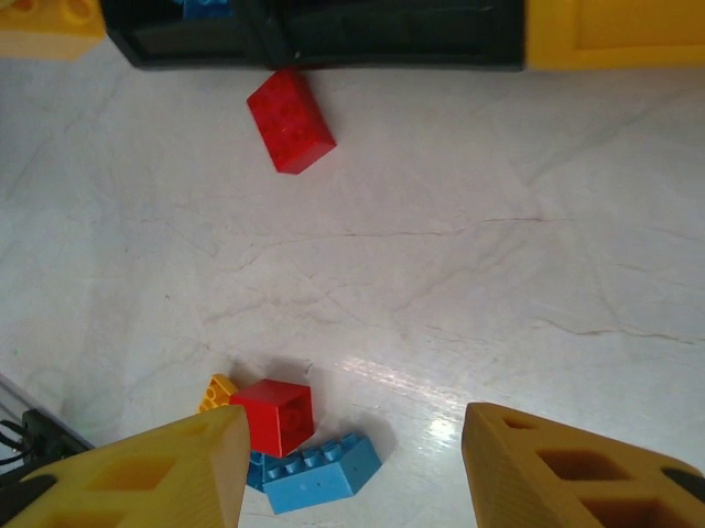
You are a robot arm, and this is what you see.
From the camera's point of view, which is nearer: the surface at (398, 217) or the yellow lego near (216, 391)?
=> The surface at (398, 217)
please estimate depth for the surface at (456, 20)
Round it.
=> Approx. 0.16 m
Work out whether the surface at (354, 257) or the surface at (88, 198) is the more distant one.
=> The surface at (88, 198)
How far from the yellow lego near (216, 391) is the surface at (456, 20)? Round it.
=> Approx. 0.25 m
how far away is the red lego near (290, 121) from the surface at (474, 468)
Round it.
=> Approx. 0.20 m
nearer the camera? the red lego near (290, 121) or the surface at (474, 468)
=> The surface at (474, 468)
From where this photo was taken, how far away is the surface at (285, 506)? Round it.
=> Approx. 0.25 m
I'd like the distance from the camera to the surface at (293, 296). Round it.
=> Approx. 0.27 m
